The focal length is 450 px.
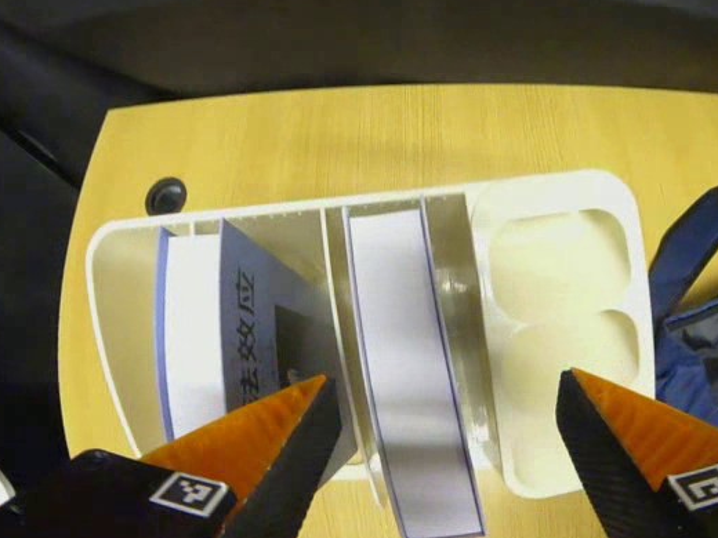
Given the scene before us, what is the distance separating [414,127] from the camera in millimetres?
421

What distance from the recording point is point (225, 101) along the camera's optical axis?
0.469 metres

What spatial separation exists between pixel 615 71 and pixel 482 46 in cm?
15.8

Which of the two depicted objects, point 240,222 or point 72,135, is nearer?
point 240,222

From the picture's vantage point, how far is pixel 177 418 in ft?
0.501

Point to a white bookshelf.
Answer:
(391, 202)

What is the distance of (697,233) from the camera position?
0.338 m

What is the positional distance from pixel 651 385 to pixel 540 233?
0.379ft

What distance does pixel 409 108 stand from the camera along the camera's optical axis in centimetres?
42.8

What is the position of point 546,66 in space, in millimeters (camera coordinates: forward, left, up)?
(377, -189, 235)

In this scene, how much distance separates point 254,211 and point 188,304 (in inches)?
2.87

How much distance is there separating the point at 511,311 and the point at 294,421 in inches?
4.85

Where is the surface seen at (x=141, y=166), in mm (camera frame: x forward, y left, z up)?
(458, 261, 122)

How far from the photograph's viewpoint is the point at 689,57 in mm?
311

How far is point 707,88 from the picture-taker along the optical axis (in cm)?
36.6

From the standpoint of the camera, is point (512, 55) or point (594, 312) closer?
point (594, 312)

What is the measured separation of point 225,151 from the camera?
0.447 m

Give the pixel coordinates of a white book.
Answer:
(408,360)

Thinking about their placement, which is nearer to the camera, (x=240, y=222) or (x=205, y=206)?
(x=240, y=222)
